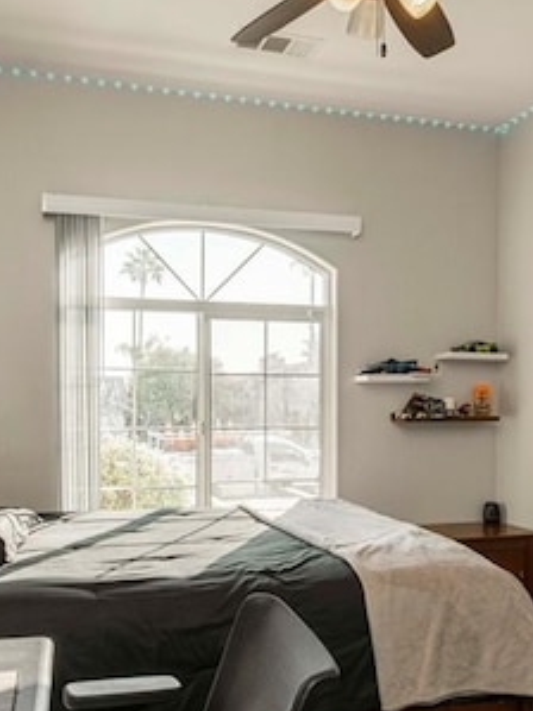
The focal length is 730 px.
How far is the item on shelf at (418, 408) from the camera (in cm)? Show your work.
Opposite edges: (392, 413), (448, 413)
True size ≈ 32.8 cm
Size in the image = 448 − 392 = 56 px
Depth = focal length × true size ÷ size in the image = 730 × 32.8 ÷ 56 = 427.6 cm
